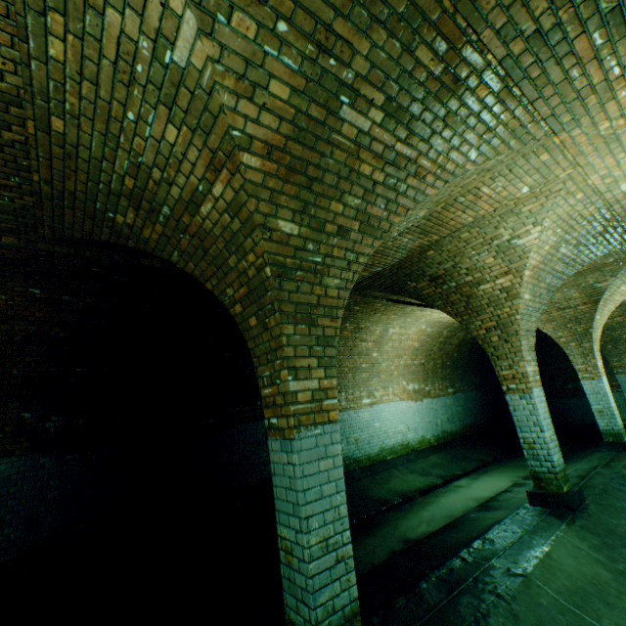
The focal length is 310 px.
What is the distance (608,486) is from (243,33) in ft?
28.0

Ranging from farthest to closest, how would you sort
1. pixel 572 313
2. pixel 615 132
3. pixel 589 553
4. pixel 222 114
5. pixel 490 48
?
1. pixel 572 313
2. pixel 589 553
3. pixel 615 132
4. pixel 490 48
5. pixel 222 114

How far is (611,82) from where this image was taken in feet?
8.44

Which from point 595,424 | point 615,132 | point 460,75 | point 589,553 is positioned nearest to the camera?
point 460,75

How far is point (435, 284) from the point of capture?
6039 mm

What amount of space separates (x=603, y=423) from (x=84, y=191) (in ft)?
39.6

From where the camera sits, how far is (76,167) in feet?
9.09

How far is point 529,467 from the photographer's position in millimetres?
5438

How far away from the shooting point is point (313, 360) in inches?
108

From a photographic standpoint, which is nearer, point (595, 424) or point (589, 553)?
point (589, 553)

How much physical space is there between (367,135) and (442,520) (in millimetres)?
7197

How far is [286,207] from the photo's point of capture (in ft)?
8.11

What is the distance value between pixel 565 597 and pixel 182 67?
576 cm

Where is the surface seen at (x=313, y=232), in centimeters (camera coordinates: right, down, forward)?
(0, -69, 269)

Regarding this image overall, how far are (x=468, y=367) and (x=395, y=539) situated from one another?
32.8 feet

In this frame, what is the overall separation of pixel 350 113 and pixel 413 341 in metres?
9.67

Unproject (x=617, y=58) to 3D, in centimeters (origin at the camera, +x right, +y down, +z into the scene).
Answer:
(231, -193, 238)

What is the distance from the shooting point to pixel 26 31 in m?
1.87

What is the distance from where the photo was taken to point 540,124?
3041 millimetres

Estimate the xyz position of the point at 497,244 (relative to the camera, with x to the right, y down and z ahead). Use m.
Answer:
(2.94, -1.10, 4.99)

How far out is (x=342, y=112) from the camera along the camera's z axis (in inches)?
91.2

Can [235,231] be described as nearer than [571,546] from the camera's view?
Yes

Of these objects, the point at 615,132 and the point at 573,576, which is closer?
the point at 615,132
